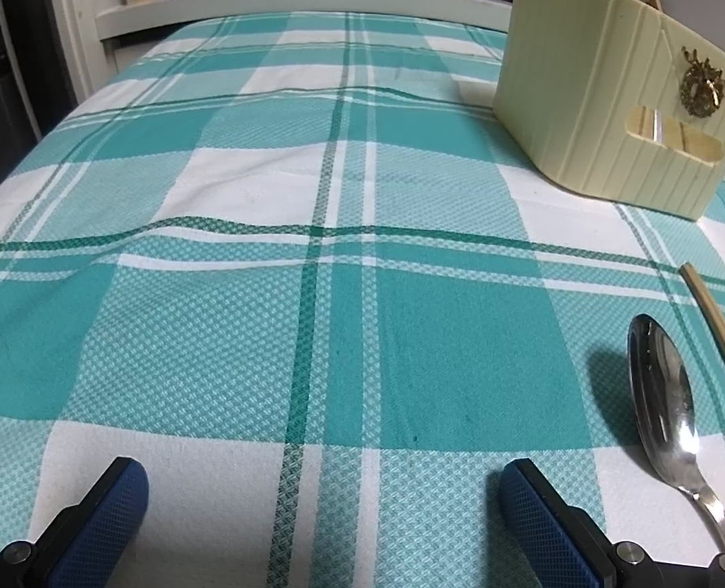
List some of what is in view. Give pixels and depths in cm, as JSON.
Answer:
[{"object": "cream utensil holder", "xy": [610, 102], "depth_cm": 17.7}, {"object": "metal spoon", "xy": [664, 399], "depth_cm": 10.8}, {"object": "teal plaid tablecloth", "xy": [259, 338], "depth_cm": 13.4}]

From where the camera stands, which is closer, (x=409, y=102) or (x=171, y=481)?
(x=171, y=481)

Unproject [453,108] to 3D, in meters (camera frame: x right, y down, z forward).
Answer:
(0.069, -0.139, 0.285)

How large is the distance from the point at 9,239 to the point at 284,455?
0.197 m

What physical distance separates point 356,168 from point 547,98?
12.5 cm

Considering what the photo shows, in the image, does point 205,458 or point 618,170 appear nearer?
point 205,458

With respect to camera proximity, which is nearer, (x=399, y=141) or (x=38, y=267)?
(x=38, y=267)

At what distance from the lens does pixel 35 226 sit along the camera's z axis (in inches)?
6.84

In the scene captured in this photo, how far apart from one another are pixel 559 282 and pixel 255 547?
15.4 cm

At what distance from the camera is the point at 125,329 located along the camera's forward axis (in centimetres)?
13.2

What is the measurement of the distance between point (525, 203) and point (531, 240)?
3.1 cm

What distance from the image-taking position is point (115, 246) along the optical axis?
16.3 centimetres

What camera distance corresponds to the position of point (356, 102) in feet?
0.907

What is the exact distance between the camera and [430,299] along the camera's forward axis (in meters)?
0.153

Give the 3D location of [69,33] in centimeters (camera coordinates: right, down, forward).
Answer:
(-43.5, -43.4, 43.6)

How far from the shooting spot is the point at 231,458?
0.106 metres

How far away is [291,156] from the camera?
0.217 m

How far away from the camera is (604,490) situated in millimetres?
106
